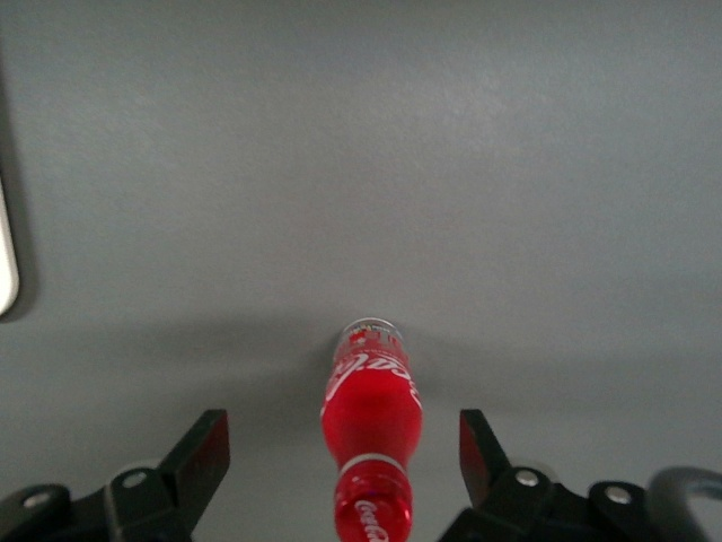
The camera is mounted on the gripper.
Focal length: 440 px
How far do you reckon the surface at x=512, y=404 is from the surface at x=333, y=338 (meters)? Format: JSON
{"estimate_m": 0.148}
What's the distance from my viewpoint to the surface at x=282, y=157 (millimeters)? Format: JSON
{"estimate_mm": 309}
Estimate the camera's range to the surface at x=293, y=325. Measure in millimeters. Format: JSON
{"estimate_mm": 325}
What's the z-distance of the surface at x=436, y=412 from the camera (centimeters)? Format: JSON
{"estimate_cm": 33.5}
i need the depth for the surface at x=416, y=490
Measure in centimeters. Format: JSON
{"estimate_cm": 34.3}
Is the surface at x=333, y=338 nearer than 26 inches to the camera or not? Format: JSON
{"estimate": true}
